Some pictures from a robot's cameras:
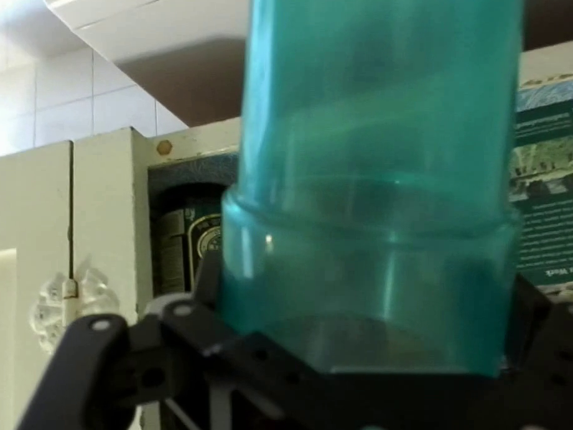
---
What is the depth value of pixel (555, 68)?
roughly 0.269 metres
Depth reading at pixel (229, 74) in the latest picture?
roughly 0.389 metres
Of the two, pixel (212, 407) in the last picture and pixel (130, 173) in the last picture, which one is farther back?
pixel (130, 173) in the last picture
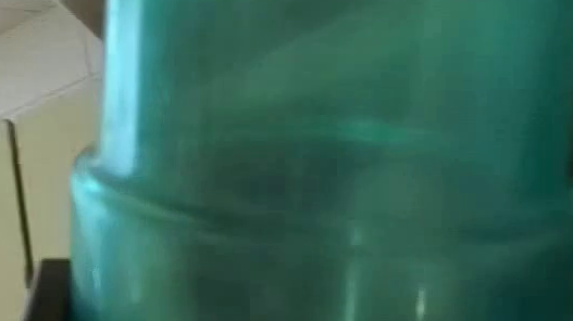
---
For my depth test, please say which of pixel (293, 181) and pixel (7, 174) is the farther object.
pixel (7, 174)
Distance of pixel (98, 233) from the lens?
roughly 0.138 metres
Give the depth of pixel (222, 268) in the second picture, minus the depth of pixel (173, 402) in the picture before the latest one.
0.022 metres
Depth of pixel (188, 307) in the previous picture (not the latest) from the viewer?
roughly 0.115 metres
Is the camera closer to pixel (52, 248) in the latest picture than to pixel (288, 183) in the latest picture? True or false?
false
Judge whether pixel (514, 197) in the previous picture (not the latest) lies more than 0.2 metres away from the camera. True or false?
true
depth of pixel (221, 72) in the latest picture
roughly 0.142 metres
